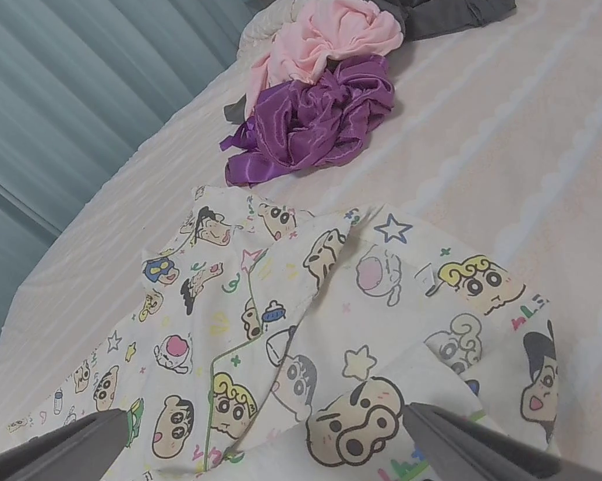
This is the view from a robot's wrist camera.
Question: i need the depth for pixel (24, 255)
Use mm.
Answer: The depth is 1221 mm.

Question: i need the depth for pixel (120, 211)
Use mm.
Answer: The depth is 674 mm.

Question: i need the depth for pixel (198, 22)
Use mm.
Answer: The depth is 1268 mm.

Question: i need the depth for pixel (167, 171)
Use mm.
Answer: The depth is 639 mm.

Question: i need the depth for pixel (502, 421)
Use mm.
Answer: The depth is 112 mm.

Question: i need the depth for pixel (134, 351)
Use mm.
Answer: The depth is 281 mm.

